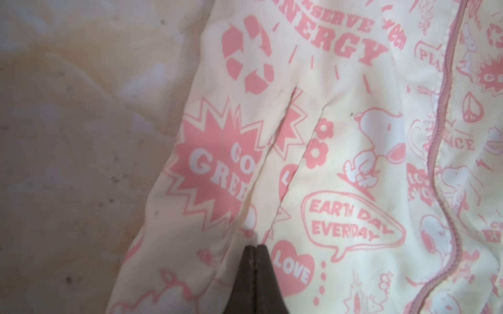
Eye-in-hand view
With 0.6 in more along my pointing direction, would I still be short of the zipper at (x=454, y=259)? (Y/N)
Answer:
Y
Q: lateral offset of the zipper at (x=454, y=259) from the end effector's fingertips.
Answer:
right by 0.163 m
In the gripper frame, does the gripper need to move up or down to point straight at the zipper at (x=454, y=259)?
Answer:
down
